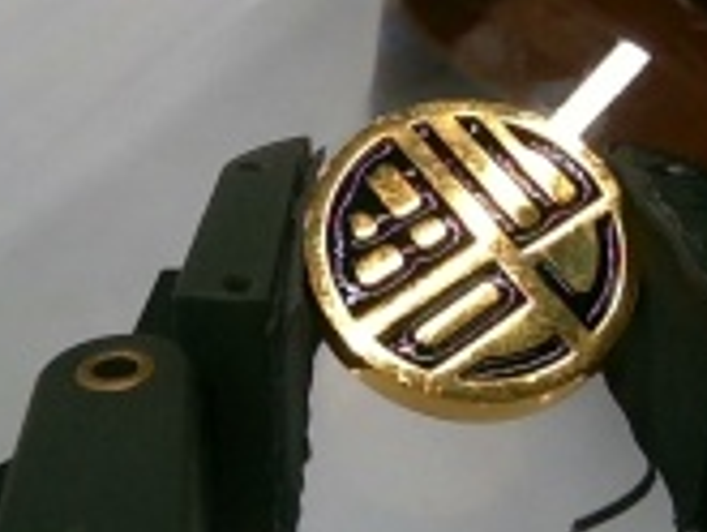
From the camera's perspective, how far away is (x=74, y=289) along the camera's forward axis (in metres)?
0.255

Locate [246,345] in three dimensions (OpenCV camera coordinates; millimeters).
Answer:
(-8, 6, 75)

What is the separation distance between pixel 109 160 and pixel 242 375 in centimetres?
21.3

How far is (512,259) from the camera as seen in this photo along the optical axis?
91 millimetres

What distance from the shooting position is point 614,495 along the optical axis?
0.786 feet

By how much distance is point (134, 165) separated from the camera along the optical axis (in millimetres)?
275

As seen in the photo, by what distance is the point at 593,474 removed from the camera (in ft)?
0.793

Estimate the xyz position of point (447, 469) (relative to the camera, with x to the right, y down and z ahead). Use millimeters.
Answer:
(24, 51, 240)

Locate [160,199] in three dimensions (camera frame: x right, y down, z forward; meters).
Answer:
(-0.056, -0.020, 0.271)

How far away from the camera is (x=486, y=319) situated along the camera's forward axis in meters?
0.089

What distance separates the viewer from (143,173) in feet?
0.900

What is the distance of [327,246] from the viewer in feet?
0.302

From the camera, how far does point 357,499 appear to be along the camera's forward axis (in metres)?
0.235
